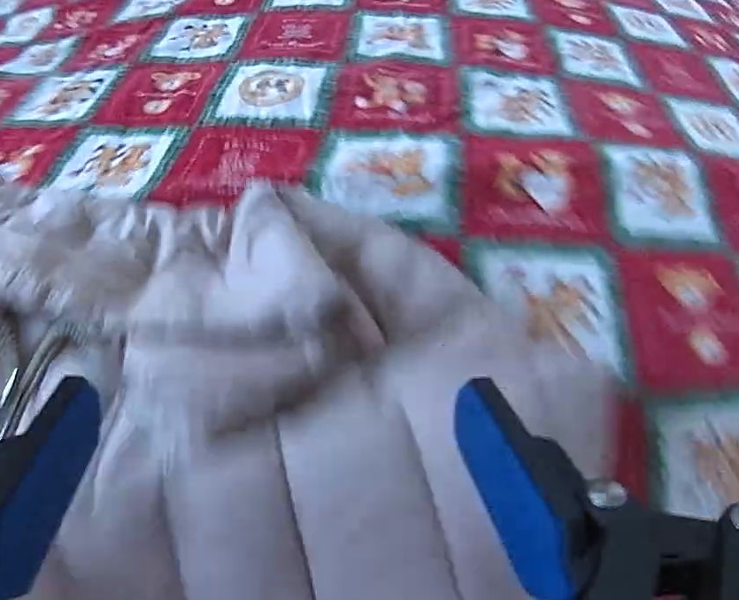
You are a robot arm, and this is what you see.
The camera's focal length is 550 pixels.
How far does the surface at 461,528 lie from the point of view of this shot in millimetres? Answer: approximately 155mm
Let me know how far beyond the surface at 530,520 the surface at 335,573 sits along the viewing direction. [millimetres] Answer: approximately 62mm
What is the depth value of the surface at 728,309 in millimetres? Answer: approximately 268mm
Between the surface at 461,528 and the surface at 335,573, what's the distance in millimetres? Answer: approximately 40mm
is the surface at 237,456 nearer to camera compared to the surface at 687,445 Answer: yep
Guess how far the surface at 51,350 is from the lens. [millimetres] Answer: approximately 218mm
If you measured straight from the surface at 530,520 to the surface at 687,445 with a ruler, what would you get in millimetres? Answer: approximately 193mm
